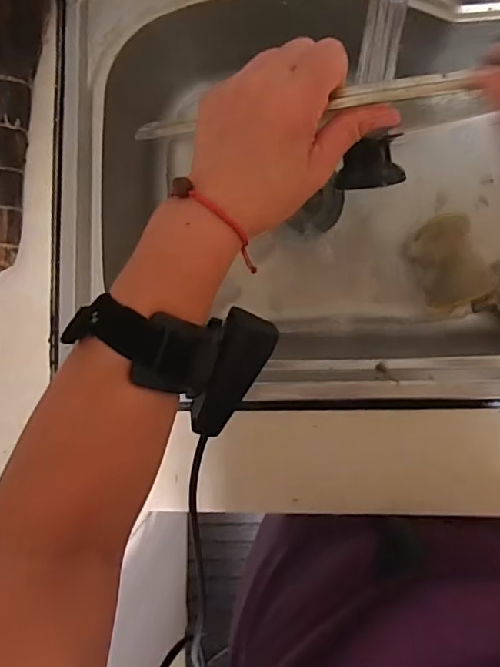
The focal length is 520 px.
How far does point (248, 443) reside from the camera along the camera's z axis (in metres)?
0.483

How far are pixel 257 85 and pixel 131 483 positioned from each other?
21.0 cm

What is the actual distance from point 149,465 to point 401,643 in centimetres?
13.8

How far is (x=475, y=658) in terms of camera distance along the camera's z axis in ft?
0.813

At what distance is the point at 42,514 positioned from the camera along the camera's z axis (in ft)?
0.829

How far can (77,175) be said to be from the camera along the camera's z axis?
49.0 cm

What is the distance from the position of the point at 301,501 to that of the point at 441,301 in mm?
290

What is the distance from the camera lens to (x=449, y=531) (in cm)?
45.6

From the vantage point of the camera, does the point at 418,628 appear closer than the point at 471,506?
Yes

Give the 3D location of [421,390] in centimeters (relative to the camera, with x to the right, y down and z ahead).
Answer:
(14.5, 4.5, 45.6)

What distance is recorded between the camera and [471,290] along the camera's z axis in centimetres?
60.1

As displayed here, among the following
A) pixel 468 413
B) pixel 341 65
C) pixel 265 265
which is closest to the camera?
pixel 341 65

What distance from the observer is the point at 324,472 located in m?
0.481

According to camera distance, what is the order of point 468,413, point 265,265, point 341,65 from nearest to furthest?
point 341,65
point 468,413
point 265,265

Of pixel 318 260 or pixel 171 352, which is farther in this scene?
pixel 318 260

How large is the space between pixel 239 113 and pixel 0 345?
1.225ft

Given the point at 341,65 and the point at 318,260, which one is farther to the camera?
the point at 318,260

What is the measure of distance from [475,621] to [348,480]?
211 millimetres

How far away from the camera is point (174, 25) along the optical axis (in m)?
0.541

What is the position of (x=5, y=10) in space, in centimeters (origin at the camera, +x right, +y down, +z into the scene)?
(-22.4, -29.3, 43.6)

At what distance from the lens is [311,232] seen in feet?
2.092

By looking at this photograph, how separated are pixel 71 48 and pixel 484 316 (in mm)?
536

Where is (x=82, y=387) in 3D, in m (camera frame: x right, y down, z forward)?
(-0.081, 0.024, 0.265)
